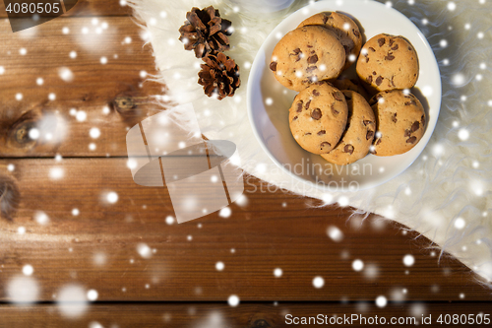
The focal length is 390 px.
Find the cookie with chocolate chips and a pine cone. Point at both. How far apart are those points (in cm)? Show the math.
Cookie with chocolate chips: at (307, 57), depth ≈ 30.9 cm
Pine cone: at (205, 32), depth ≈ 35.9 cm
Gap in the image plane ≈ 9.5 cm
Depth gap = 35.9 - 30.9 = 5.0 cm
Total distance = √(gap in the image plane² + depth gap²) = √(9.5² + 5.0²) = 10.7 cm
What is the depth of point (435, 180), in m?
0.372
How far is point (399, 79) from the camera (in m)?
0.314
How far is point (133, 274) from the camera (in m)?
0.386
